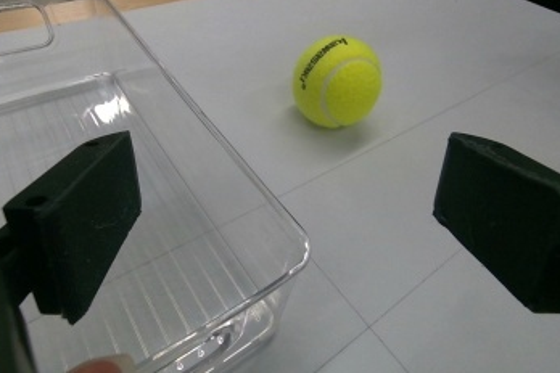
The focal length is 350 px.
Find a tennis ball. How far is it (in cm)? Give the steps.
Position in the image: (337, 71)
Endpoints: (337, 36), (337, 127)
Apparent size = 127 - 36 = 91 px
Physical size: about 6.3 cm
Distance = focal length * physical size / apparent size = 350 * 6.3 / 91 = 24.2 cm
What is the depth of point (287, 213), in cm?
12.5
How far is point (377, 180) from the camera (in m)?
0.24
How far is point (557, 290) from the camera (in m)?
0.07
